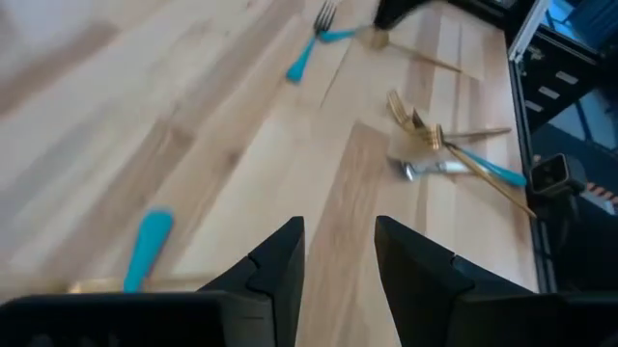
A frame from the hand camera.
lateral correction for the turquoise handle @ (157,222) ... left
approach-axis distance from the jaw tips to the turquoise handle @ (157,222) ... 11 cm
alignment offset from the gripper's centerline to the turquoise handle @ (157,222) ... 13 cm to the left, 6 cm down
